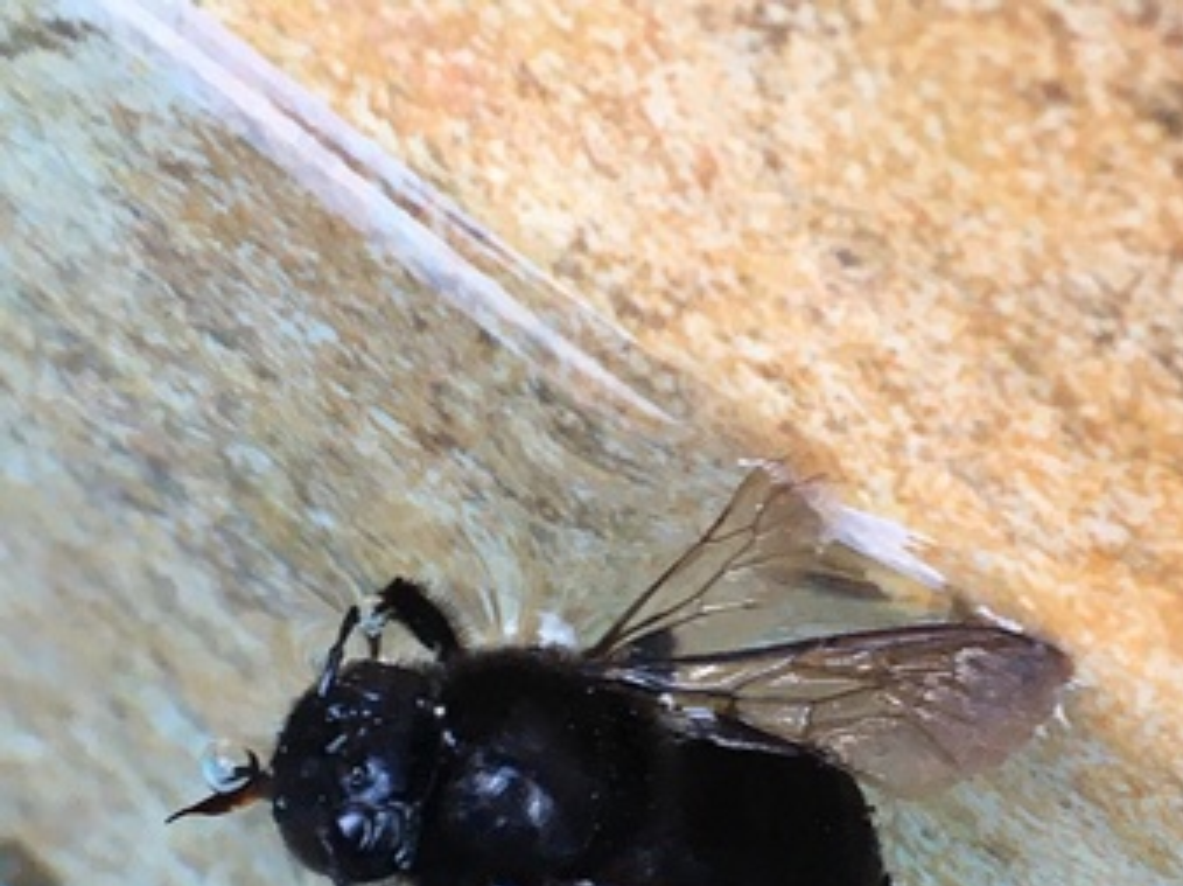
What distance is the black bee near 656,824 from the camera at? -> 109 mm.
